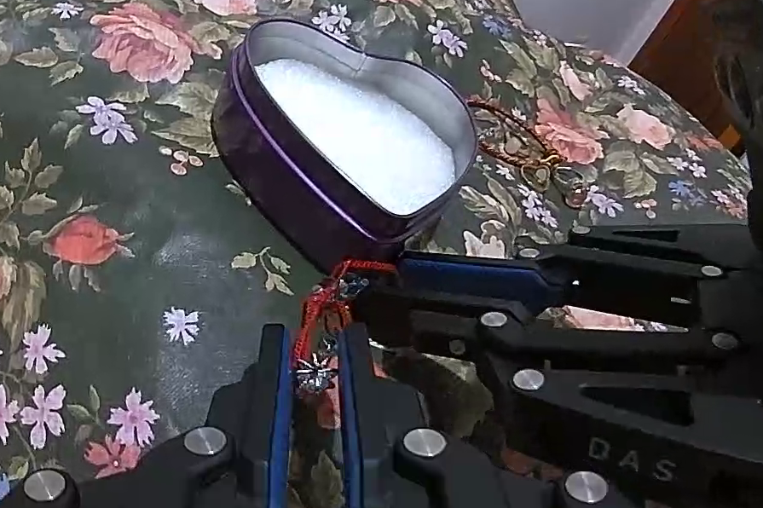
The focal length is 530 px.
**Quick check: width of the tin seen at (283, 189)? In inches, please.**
About 3.5 in across.

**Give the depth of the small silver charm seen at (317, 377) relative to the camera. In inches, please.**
I'd estimate 5.5 in.

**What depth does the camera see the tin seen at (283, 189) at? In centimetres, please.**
Roughly 16.6 cm.

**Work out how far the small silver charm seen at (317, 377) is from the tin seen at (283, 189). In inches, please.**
It's about 2.4 in.

